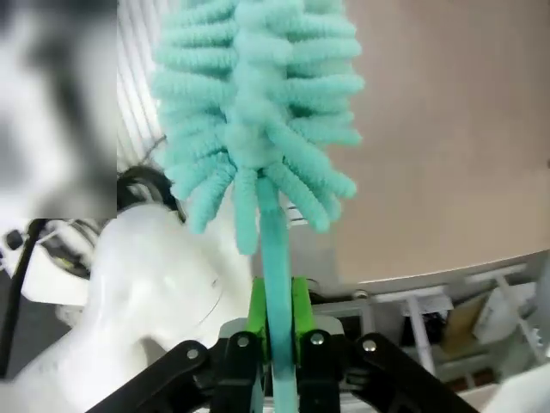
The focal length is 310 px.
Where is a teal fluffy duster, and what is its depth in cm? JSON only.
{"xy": [254, 81], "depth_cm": 8.6}
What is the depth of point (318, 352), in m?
0.092
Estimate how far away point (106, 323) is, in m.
0.261
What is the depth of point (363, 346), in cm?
9.2
